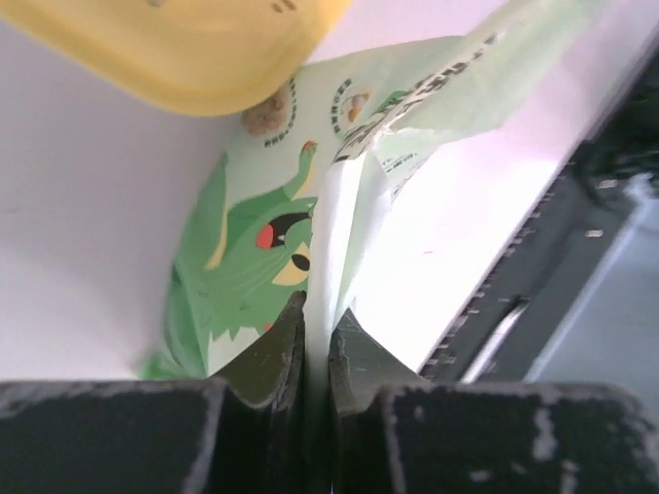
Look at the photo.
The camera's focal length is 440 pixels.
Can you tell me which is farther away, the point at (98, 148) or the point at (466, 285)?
The point at (466, 285).
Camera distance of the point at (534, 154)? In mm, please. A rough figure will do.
Approximately 442mm.
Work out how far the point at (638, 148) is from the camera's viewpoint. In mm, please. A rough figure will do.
Approximately 469mm.
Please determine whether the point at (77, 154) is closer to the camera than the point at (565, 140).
Yes.
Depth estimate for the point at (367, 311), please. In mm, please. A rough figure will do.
Approximately 396mm.
